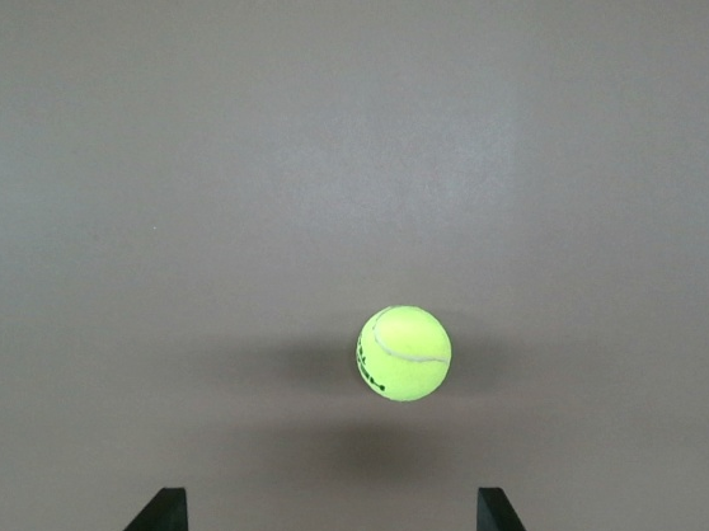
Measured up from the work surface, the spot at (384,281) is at 0 millimetres.
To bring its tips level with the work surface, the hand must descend 212 millimetres.
